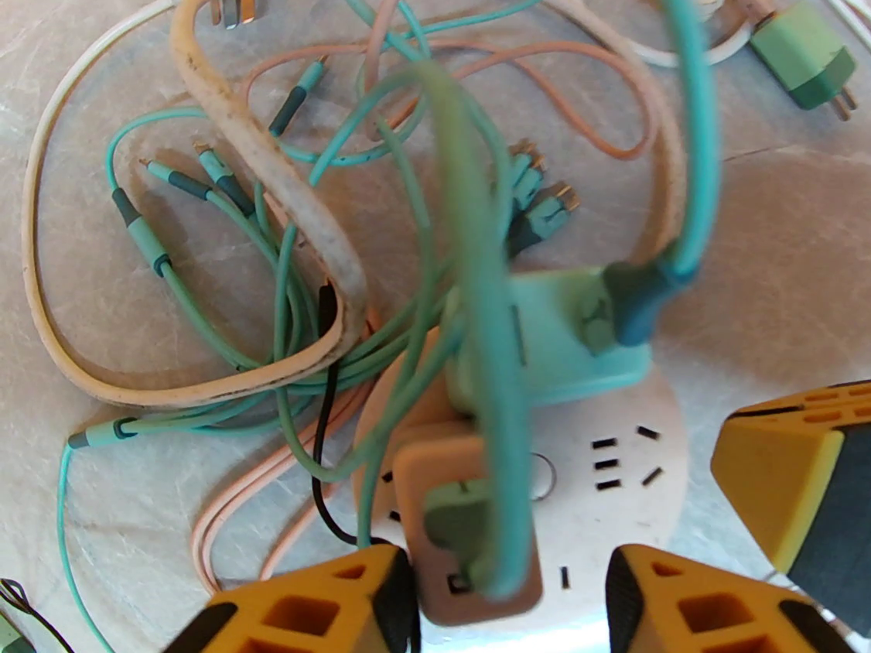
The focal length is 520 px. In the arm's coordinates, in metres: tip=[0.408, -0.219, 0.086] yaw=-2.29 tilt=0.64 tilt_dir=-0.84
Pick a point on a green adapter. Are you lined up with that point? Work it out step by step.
Green adapter: pixel (795, 42)
Spot straight below the gripper: (467, 541)
Error right in the image ≈ 0.150 m
Error up in the image ≈ 0.174 m
Image right, in the arm's axes = (cos(yaw), sin(yaw)) = (cos(-2.29), sin(-2.29)) = (-0.659, -0.752)
Image up, in the arm's axes = (-sin(yaw), cos(yaw)) = (0.752, -0.659)
Move = error right * image right + error up * image up = 0.150 * (-0.659, -0.752) + 0.174 * (0.752, -0.659) = (0.032, -0.227) m
Target = tip + move = (0.408, -0.219) + (0.032, -0.227) = (0.440, -0.446) m
Length of the move = sqrt(0.032^2 + (-0.227)^2) = 0.229 m
Lined up (within 0.02 m)? 0.229 >= 0.02, so no
